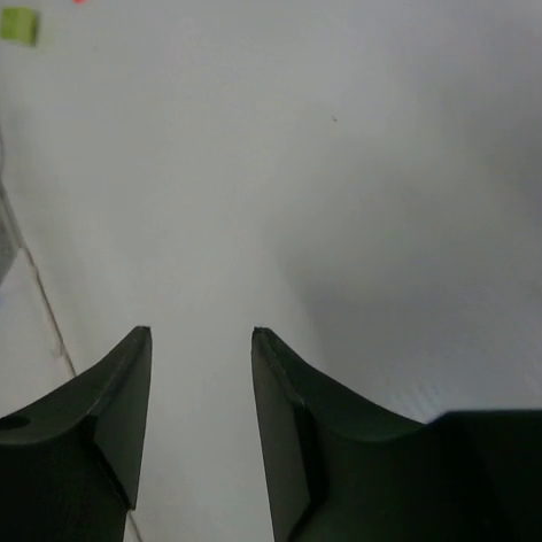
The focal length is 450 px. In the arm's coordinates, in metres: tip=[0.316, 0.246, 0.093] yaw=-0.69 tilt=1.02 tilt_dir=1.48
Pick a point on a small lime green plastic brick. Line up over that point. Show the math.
Small lime green plastic brick: at (18, 24)
Where the gripper would land: (352, 301)
Gap right in the image ≈ -0.343 m
Gap up in the image ≈ 0.242 m
Image right, in the arm's axes = (cos(yaw), sin(yaw)) = (cos(-0.69), sin(-0.69)) = (0.771, -0.637)
Image up, in the arm's axes = (-sin(yaw), cos(yaw)) = (0.637, 0.771)
Move = gap right × image right + gap up × image up = -0.343 × (0.771, -0.637) + 0.242 × (0.637, 0.771) = (-0.110, 0.405) m
New position = tip + move = (0.316, 0.246) + (-0.110, 0.405) = (0.206, 0.651) m
Distance to move = √((-0.110)² + 0.405²) = 0.420 m
Lined up to begin with (within 0.02 m)? 0.420 ≥ 0.02, so no
